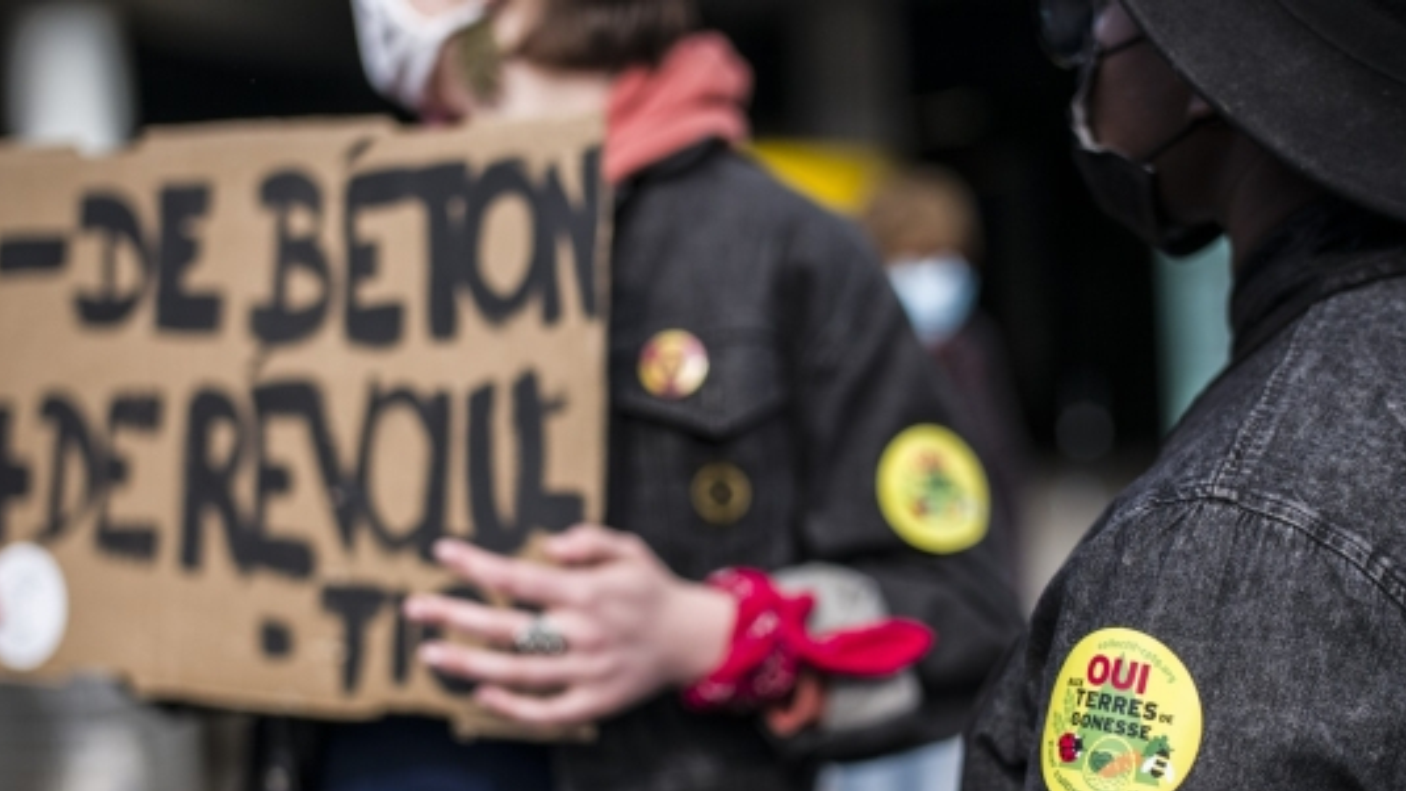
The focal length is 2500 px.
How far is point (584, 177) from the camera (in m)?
1.739
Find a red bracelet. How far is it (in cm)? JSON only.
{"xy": [794, 647], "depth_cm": 175.7}
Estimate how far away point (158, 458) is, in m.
1.850
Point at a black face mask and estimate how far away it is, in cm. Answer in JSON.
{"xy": [1131, 177], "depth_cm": 148.7}
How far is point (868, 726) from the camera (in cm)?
181.4
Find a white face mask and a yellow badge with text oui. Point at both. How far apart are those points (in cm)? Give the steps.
White face mask: pixel (936, 295), depth ≈ 375.6 cm
Yellow badge with text oui: pixel (1120, 726), depth ≈ 127.9 cm
Offset in the image plane ≈ 46.8 cm
Depth offset = 375.6 − 127.9 = 247.7 cm
Total distance = √(offset in the image plane² + depth offset²) = √(46.8² + 247.7²) = 252.1 cm
